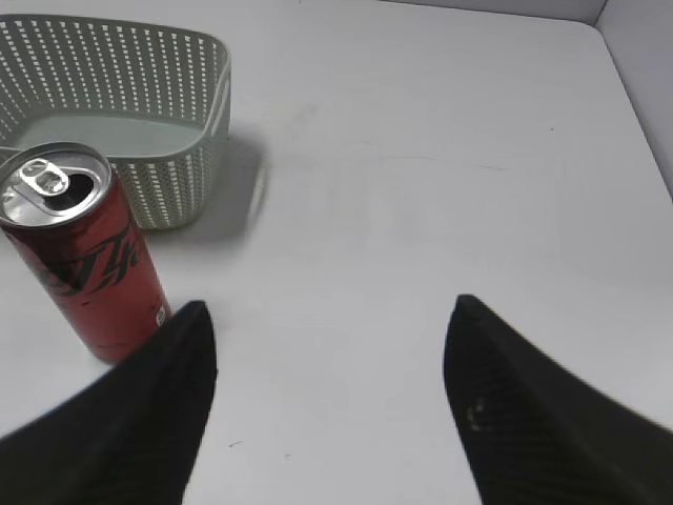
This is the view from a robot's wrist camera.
the spot at x=579, y=362 z distance from camera - 32.6 centimetres.
camera proximity the spot at x=235, y=429 vs the spot at x=18, y=164 - The spot at x=18, y=164.
distance to the spot at x=559, y=355 minus distance to the spot at x=79, y=149 - 7.5 centimetres.
the spot at x=228, y=382 depth value - 31.3 centimetres.
viewer distance to the spot at x=29, y=231 - 22.6 centimetres.
line length the spot at x=29, y=231 to the spot at x=228, y=382 - 14.3 centimetres.
